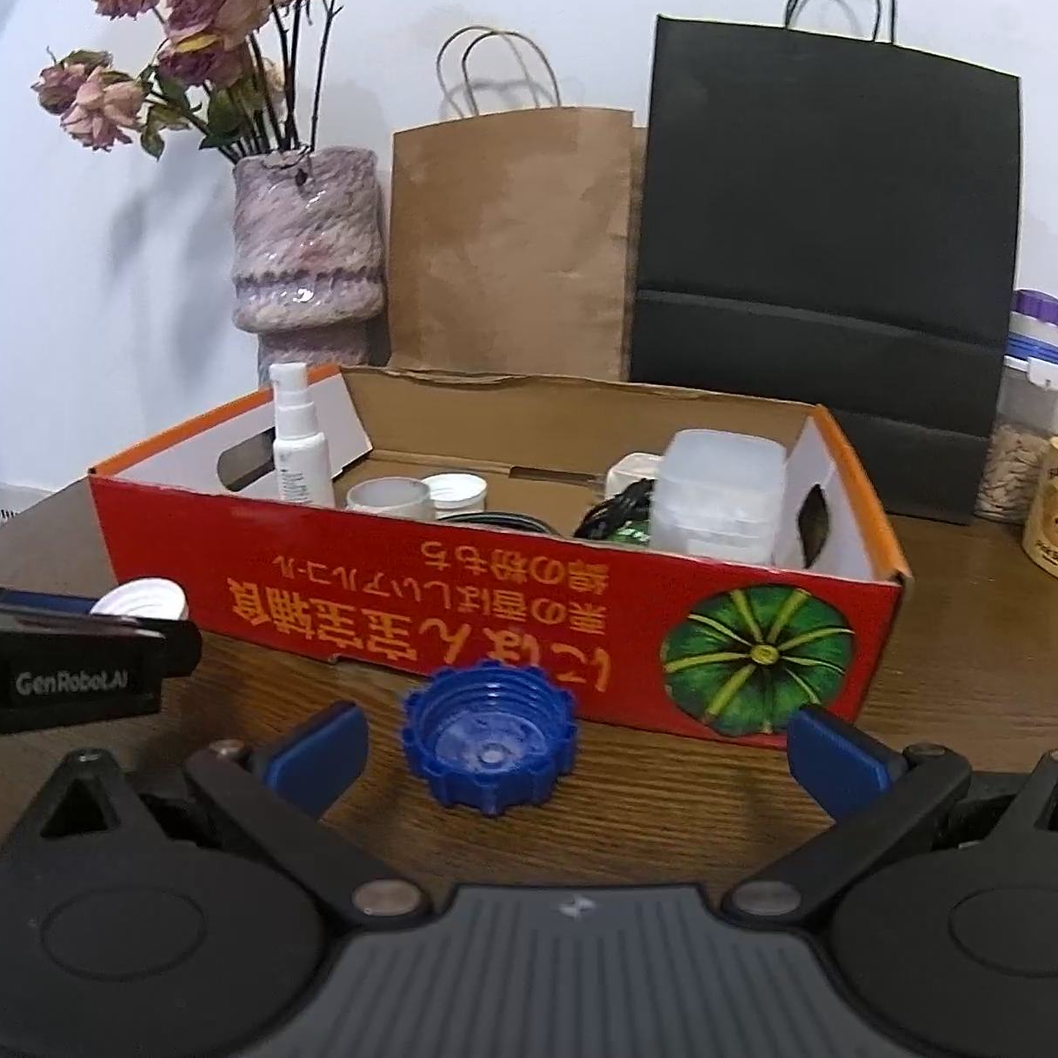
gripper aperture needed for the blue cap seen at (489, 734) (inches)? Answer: Somewhere near 2.1 in.
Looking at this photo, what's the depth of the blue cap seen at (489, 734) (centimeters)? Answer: Around 19.6 cm.
